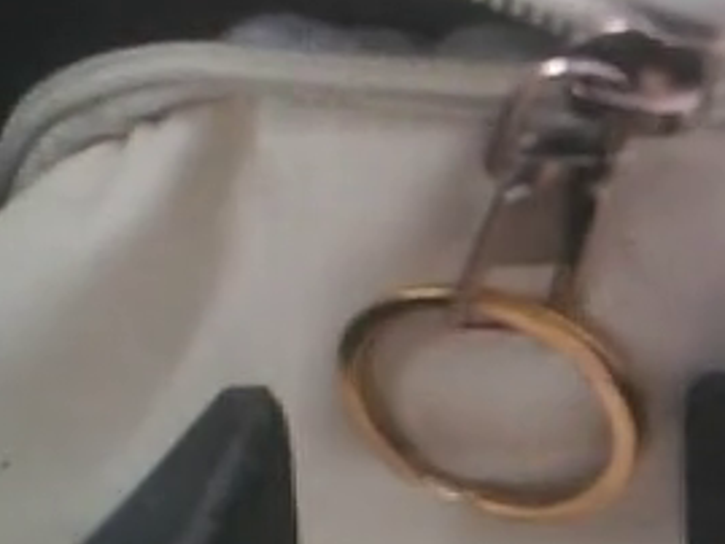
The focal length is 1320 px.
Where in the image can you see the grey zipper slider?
(588,98)

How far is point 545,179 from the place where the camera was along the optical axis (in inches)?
4.33

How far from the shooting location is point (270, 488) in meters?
0.11

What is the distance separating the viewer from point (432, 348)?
0.413 feet

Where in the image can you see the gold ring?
(491, 402)

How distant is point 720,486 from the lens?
0.341ft

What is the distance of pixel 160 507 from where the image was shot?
99mm
